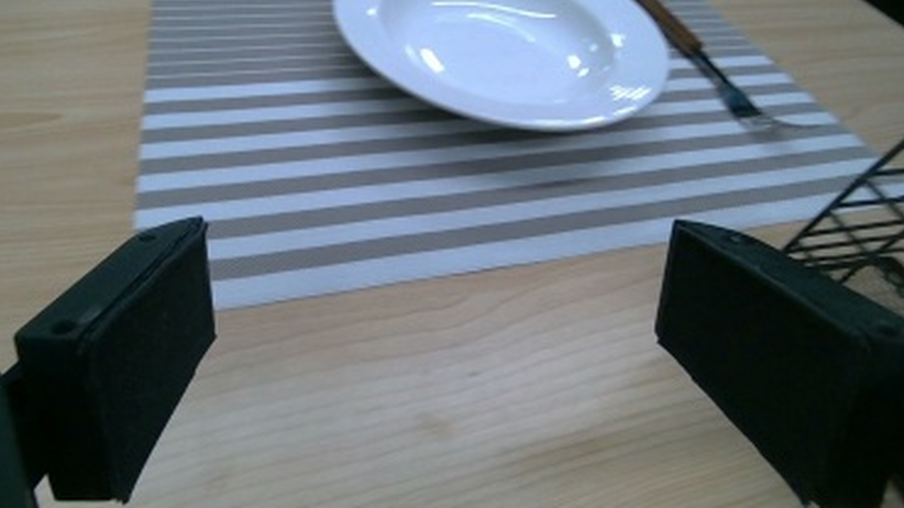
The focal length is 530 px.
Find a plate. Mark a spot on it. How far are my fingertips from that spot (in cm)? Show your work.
Where the fingertips would meet: pixel (433, 250), depth: about 11.4 cm
Plate: pixel (502, 32), depth: about 37.1 cm
Ahead = object depth - fingertip depth = 37.1 - 11.4 = 25.7 cm
Right of the fingertips: about 7.0 cm
Down from the fingertips: about -13.5 cm
Straight-line distance = sqrt(ahead^2 + right^2 + down^2) = sqrt(25.7^2 + 7.0^2 + (-13.5)^2) = 29.9 cm
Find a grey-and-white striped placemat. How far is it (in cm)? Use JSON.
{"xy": [357, 191], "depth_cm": 27.4}
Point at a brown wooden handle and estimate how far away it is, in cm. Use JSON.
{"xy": [678, 32], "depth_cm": 40.0}
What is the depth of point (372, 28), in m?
0.319
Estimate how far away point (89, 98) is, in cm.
29.7
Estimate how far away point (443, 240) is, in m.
0.261
